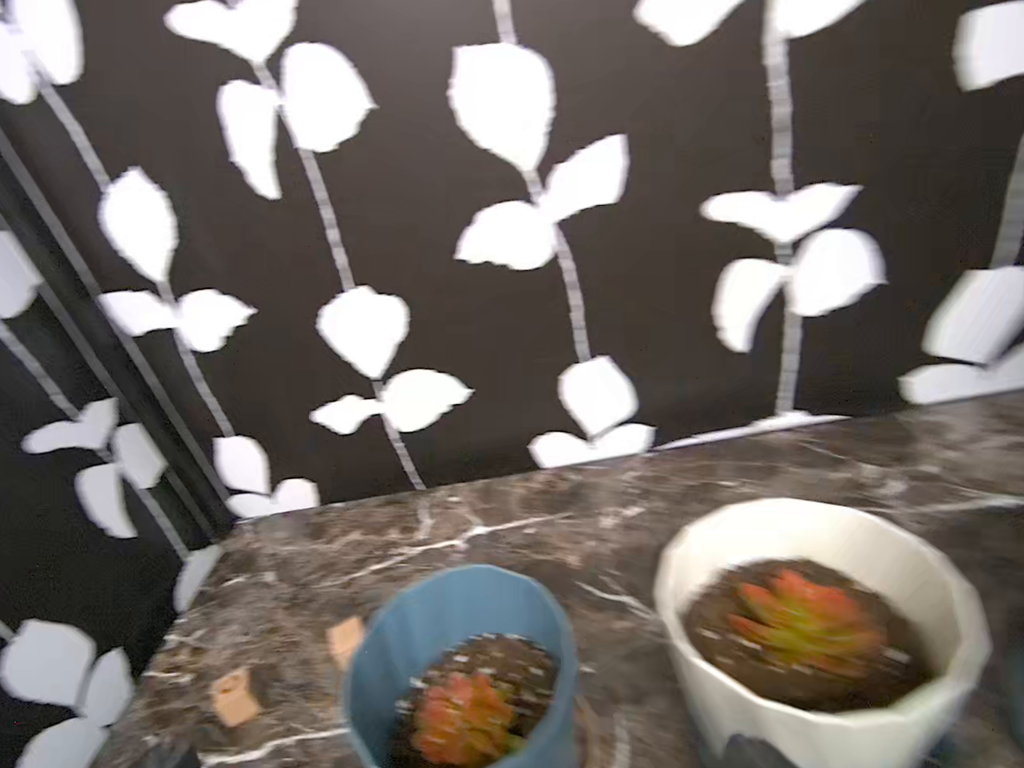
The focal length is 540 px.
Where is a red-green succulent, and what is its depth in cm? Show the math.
Pixel: (814, 629)
Edge pixels: (791, 665), (824, 586)
Span in the image = sqrt((824 - 791)^2 + (665 - 586)^2) = 86 px
Physical span: about 4.7 cm
Distance = focal length * physical span / span in the image = 540 * 4.7 / 86 = 29.5 cm
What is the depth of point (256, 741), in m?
0.46
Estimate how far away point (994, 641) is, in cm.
35.3
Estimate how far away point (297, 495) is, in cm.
75.0
